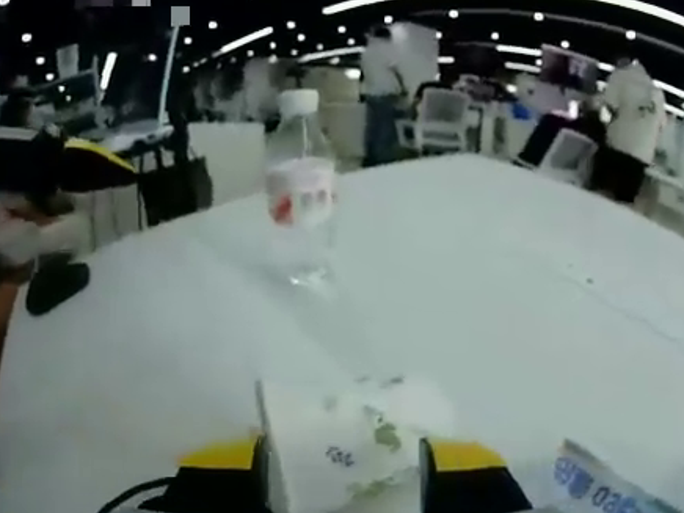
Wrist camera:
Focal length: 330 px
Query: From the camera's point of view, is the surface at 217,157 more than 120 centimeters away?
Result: yes
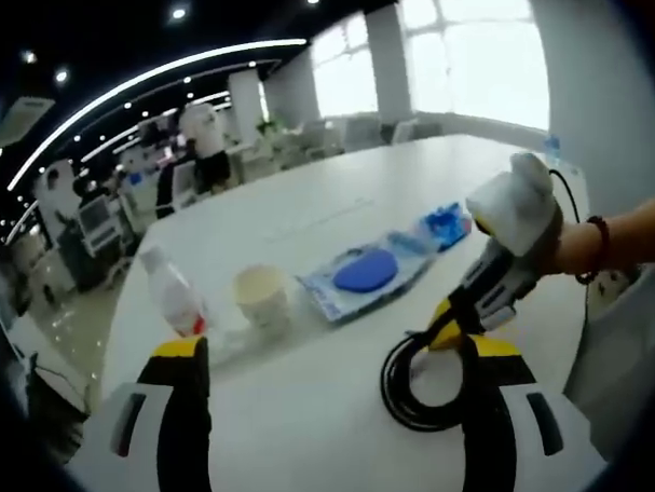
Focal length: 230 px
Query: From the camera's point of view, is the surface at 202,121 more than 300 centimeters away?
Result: no
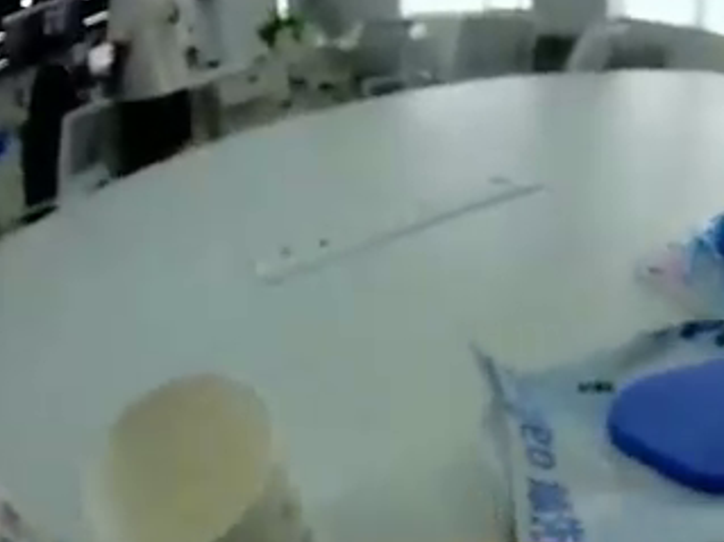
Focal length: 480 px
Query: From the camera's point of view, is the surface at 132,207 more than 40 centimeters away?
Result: yes
